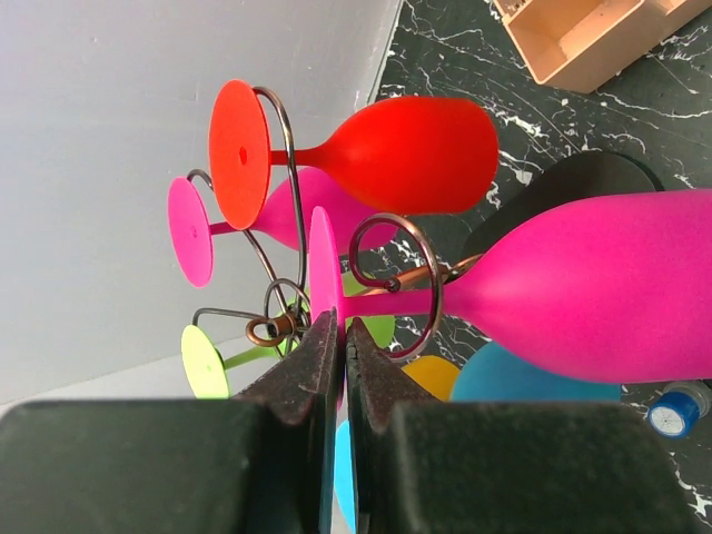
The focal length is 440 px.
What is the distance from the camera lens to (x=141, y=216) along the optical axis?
557 mm

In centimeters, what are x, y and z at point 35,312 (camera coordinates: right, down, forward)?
(-39.3, 5.3, 54.2)

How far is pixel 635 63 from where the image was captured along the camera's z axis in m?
0.369

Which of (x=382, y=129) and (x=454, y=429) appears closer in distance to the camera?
(x=454, y=429)

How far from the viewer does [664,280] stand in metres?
0.149

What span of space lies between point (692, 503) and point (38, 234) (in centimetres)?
72.0

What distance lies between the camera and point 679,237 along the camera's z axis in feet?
0.502

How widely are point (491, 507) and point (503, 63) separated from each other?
1.688 ft

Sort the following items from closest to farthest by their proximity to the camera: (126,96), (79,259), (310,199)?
(310,199) < (126,96) < (79,259)

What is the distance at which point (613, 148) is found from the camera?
0.392 meters

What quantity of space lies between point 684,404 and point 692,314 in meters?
0.257

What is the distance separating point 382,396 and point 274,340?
169mm

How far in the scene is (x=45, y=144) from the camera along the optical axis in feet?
1.480

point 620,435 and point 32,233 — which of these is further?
point 32,233

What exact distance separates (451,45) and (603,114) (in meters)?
0.198

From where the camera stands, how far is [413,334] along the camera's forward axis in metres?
0.625

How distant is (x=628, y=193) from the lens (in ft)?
1.220

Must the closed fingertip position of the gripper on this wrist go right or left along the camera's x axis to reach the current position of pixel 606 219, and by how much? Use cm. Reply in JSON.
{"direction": "right", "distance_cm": 9.8}

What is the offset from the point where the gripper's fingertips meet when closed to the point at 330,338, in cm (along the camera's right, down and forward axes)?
(-0.3, -0.1, -3.3)

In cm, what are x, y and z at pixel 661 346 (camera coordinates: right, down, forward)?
(11.0, 2.7, 15.1)

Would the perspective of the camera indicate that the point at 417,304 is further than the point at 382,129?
No

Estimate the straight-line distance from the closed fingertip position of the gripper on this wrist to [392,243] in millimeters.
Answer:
490

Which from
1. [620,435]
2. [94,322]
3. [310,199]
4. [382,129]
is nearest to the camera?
[620,435]

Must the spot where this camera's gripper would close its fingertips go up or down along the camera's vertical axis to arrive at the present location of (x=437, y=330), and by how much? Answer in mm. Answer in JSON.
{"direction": "down", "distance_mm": 63}

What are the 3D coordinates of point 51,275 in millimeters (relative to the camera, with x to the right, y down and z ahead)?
(-364, 7, 530)

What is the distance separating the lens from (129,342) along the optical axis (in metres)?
0.655

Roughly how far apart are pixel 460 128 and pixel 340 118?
39.0 cm
